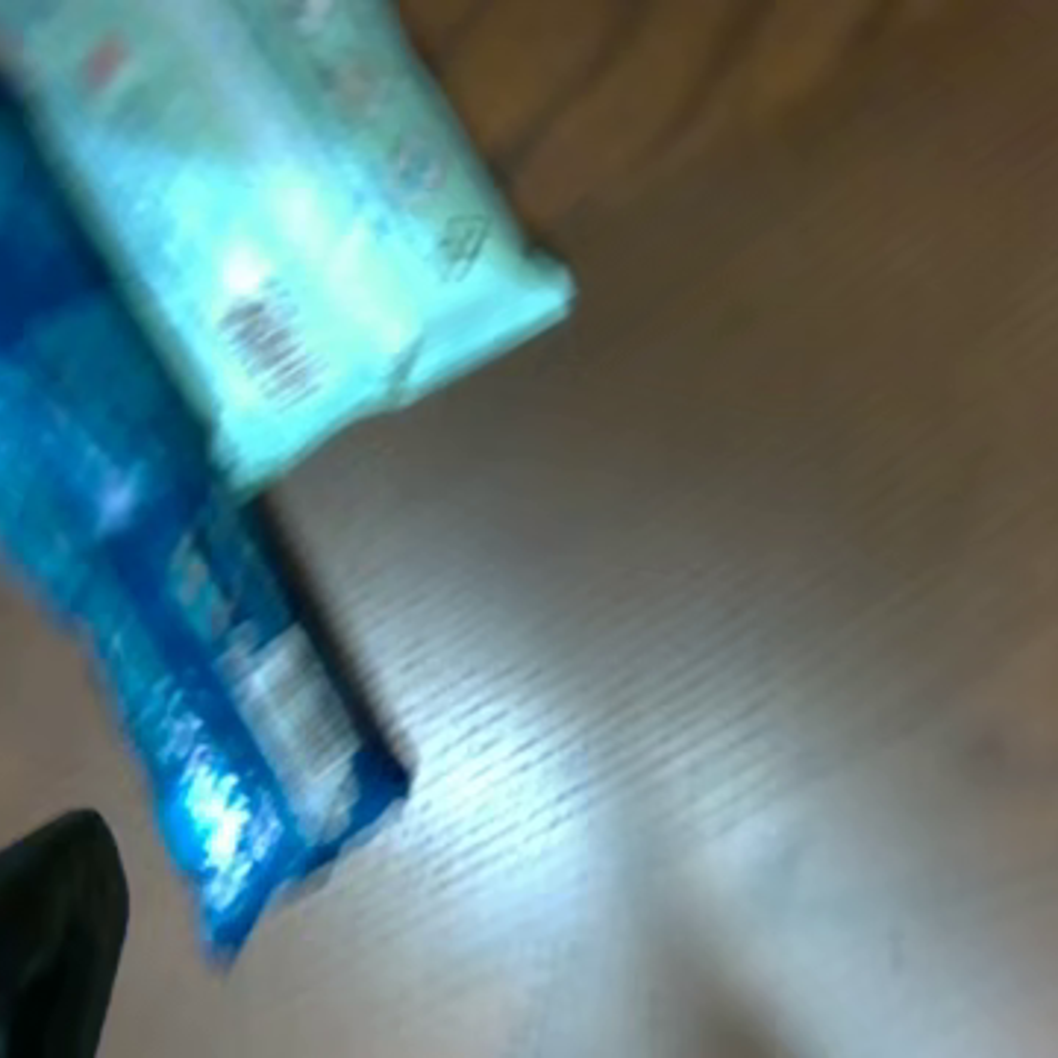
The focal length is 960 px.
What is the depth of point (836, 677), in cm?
26.3
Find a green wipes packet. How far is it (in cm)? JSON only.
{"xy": [277, 180], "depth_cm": 18.0}
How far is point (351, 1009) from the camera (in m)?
0.272
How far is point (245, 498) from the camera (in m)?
0.218
